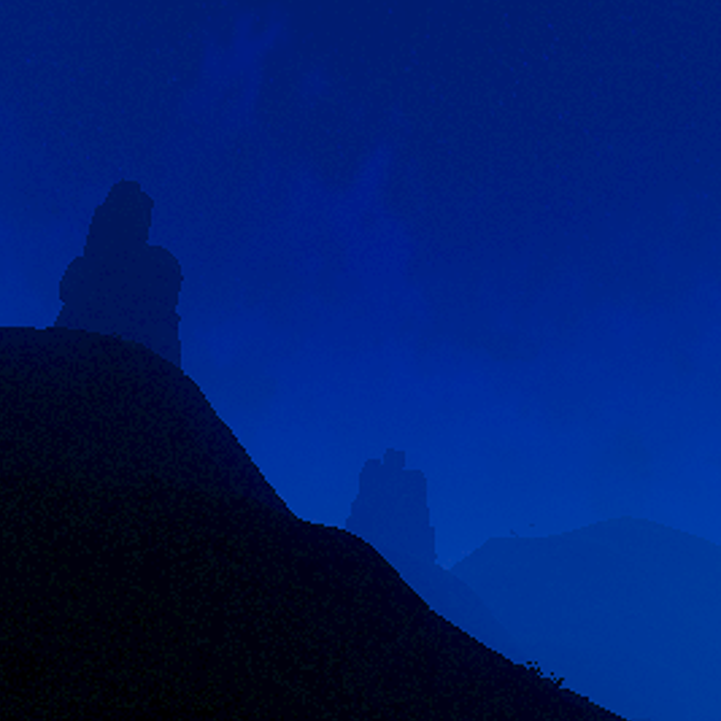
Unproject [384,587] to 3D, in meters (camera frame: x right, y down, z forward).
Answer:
(0.59, 7.80, 30.04)

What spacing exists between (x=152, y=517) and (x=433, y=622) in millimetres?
11416

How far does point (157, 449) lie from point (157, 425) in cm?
231

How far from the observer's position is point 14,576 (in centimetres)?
1993

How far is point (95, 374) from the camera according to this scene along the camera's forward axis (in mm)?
40845

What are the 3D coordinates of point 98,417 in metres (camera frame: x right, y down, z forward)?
(-12.04, 2.64, 37.76)

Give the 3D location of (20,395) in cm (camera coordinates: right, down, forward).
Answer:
(-1488, 158, 3558)

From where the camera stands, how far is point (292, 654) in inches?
910

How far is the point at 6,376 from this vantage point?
36632 millimetres

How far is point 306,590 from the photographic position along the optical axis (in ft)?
87.3

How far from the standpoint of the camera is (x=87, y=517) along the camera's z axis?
24217mm

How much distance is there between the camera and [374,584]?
29.6m

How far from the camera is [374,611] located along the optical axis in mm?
28708

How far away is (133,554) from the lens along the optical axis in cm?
2248
